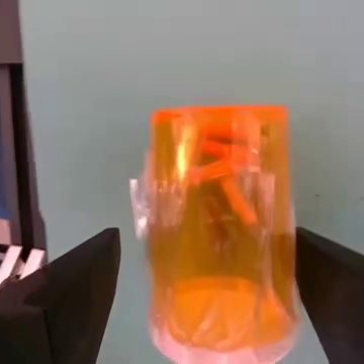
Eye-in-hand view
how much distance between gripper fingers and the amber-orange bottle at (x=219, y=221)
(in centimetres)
2.5 cm
